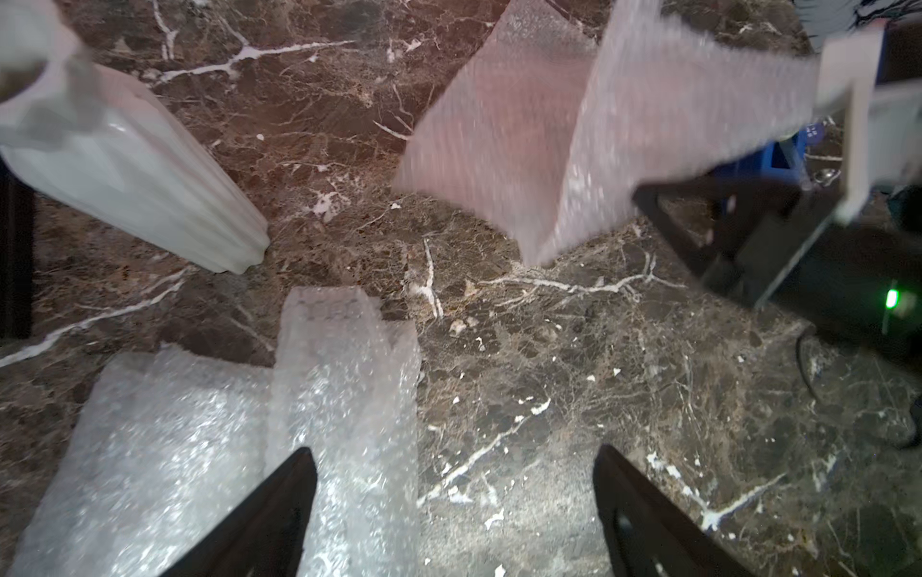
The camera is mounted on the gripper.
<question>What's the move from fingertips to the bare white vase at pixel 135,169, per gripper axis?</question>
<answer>0.140 m left, 0.065 m up and 0.085 m forward to get there.</answer>
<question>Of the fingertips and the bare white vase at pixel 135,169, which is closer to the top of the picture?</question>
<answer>The bare white vase at pixel 135,169 is closer to the top edge than the fingertips.</answer>
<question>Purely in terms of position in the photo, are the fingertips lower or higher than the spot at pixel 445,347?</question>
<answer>In the photo, the fingertips appear lower than the spot at pixel 445,347.</answer>
